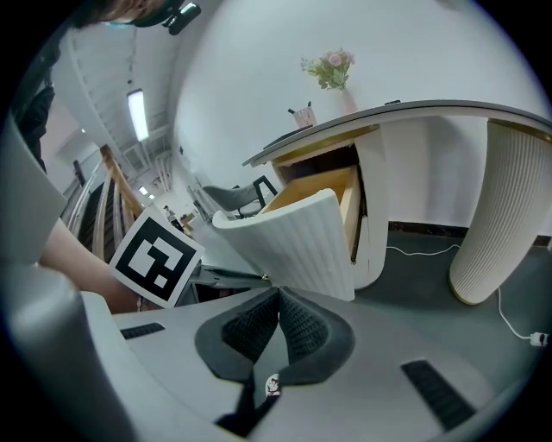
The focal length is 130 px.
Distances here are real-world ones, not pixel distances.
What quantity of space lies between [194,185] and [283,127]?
3490mm

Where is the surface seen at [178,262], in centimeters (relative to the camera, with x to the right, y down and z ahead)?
(-9.1, 3.9, 10.0)

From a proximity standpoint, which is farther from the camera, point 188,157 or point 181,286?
point 188,157

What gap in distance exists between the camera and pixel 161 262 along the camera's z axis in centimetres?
9.1

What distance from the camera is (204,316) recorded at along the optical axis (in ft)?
0.186

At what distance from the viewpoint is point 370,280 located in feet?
1.770

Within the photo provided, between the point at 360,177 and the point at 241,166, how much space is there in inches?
55.75

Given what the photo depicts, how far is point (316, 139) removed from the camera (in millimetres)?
219

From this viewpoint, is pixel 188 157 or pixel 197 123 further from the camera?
pixel 188 157

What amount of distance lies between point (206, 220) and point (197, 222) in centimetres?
84.6

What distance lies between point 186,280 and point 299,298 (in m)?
0.102

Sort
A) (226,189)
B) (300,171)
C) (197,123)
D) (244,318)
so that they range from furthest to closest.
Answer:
1. (197,123)
2. (226,189)
3. (300,171)
4. (244,318)

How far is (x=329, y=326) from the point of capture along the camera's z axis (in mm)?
52

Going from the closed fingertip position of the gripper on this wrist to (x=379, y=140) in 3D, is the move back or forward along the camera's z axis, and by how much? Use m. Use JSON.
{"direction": "forward", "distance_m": 0.165}

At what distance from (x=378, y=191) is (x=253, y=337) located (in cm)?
43.6

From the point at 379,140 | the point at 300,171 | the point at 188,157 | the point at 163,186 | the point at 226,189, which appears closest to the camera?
the point at 379,140

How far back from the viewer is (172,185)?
4.513 m

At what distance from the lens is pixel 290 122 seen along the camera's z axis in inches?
30.24

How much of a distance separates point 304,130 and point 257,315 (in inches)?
10.17

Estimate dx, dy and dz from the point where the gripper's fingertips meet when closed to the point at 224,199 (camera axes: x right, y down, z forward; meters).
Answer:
(-0.381, -0.209, 0.815)

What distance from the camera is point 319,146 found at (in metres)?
0.288

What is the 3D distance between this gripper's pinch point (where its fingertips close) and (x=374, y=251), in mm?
521

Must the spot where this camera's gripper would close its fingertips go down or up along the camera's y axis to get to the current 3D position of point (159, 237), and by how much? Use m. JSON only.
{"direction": "up", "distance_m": 0.038}

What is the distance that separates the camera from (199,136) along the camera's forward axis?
5.236ft

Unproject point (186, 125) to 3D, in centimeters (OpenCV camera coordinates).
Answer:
(-150.2, -158.6, 162.3)

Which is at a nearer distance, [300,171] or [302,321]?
[302,321]

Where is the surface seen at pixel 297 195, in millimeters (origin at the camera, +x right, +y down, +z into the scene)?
(72, -91, 460)
